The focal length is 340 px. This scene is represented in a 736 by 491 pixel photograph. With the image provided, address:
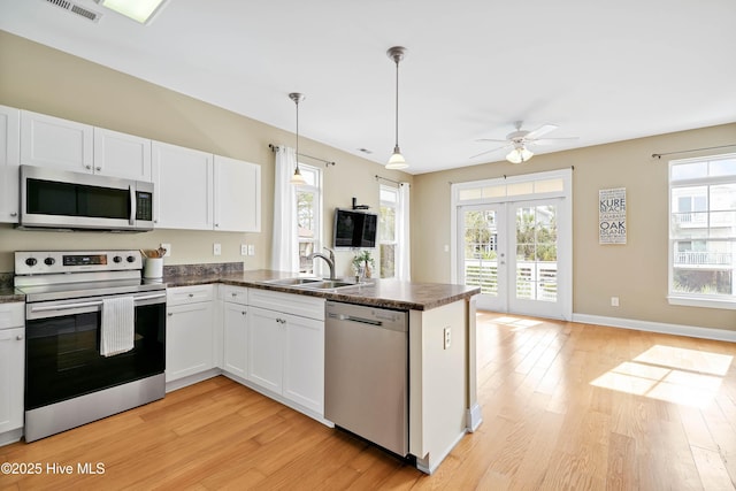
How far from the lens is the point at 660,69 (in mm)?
2904

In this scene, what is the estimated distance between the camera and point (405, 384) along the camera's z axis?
1.78m

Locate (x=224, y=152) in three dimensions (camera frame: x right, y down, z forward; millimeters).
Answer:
(-1578, -1027, 3715)

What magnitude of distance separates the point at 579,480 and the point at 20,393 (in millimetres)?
3216

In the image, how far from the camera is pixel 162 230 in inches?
125

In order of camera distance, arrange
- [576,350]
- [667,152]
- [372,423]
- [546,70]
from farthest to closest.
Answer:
[667,152] > [576,350] > [546,70] > [372,423]

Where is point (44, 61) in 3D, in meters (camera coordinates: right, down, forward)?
(-2.46, -1.40, 2.56)

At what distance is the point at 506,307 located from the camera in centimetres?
590

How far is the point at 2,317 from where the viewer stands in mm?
1969

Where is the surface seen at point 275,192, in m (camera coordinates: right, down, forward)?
(-1.13, -0.65, 4.12)

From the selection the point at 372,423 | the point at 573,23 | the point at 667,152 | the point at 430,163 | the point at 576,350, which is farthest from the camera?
the point at 430,163

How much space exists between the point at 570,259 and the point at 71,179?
604 centimetres

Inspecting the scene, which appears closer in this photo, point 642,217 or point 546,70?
point 546,70

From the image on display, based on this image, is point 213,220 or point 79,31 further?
point 213,220

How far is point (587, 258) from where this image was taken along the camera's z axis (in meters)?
5.16

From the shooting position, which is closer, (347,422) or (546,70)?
(347,422)

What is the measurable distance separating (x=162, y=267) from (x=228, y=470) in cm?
196

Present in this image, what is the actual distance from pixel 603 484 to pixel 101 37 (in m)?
4.25

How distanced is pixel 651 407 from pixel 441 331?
194cm

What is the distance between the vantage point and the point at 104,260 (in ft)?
8.64

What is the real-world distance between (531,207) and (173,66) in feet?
17.4

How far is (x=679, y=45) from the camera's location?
101 inches

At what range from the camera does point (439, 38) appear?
8.12ft
